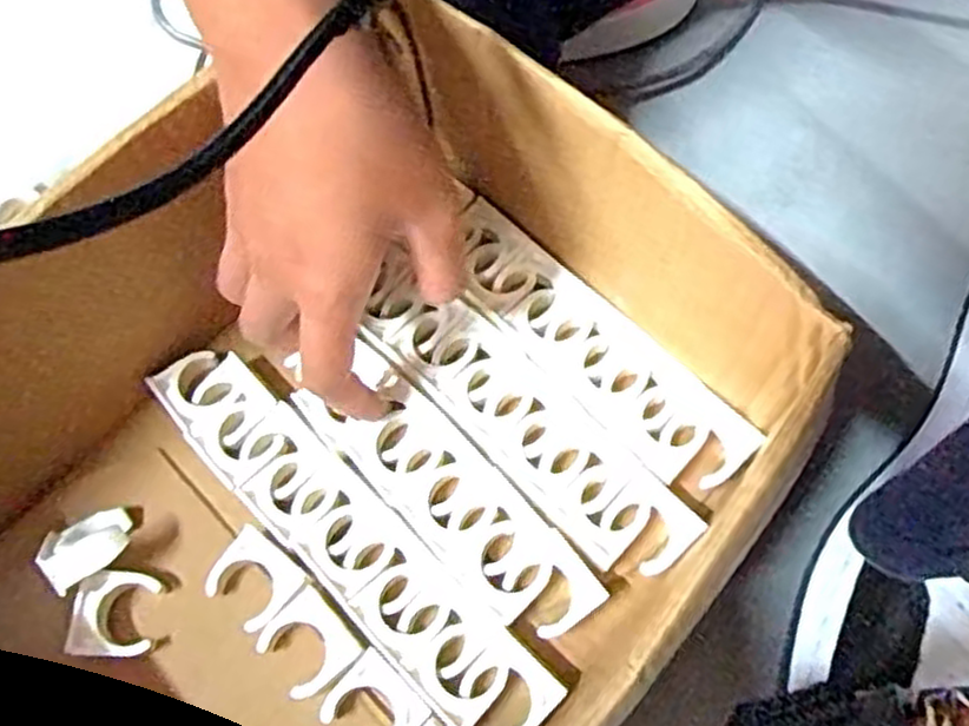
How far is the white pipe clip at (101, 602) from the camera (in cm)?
33.9
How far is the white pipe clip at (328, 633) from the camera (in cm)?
33.3
